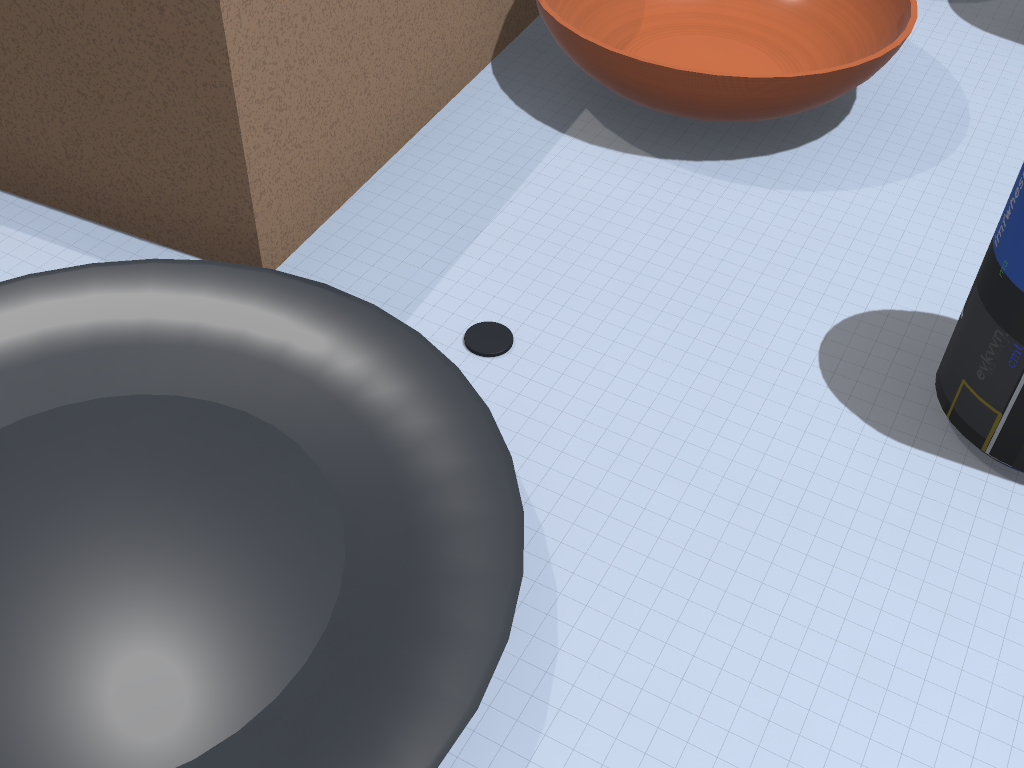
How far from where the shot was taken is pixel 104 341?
0.39 metres

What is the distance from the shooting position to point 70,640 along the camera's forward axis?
310 mm

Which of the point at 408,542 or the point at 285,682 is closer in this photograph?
the point at 285,682

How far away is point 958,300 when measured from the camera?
1.445 feet

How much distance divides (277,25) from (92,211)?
12.7cm

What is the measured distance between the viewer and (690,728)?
301mm

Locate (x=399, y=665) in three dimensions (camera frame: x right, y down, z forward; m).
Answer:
(-0.031, 0.077, 0.297)

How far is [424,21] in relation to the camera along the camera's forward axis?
49.0 cm

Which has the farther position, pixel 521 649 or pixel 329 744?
pixel 521 649

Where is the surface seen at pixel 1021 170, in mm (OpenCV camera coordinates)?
(157, -66, 337)

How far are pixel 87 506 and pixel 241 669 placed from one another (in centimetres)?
8.2

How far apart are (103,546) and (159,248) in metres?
0.16

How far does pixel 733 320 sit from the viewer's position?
427mm

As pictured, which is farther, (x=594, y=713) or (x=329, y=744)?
(x=594, y=713)

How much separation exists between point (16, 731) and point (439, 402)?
0.512 ft

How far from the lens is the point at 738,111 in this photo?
1.607ft

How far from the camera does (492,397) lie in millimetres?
392
